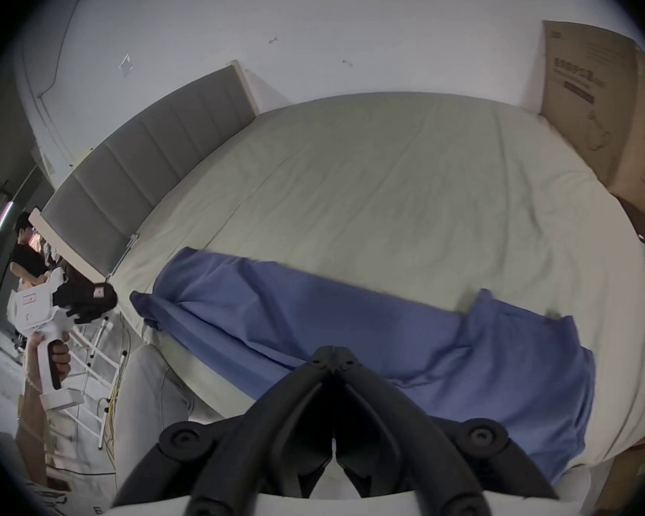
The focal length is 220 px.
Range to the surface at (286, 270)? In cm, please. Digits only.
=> 28.5
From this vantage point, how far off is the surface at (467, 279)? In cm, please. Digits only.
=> 21.7
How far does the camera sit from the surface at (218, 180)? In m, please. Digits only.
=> 0.562
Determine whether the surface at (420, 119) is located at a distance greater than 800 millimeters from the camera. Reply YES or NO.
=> NO
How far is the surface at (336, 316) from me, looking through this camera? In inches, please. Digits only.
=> 8.9
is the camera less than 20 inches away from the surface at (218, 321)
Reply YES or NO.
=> YES
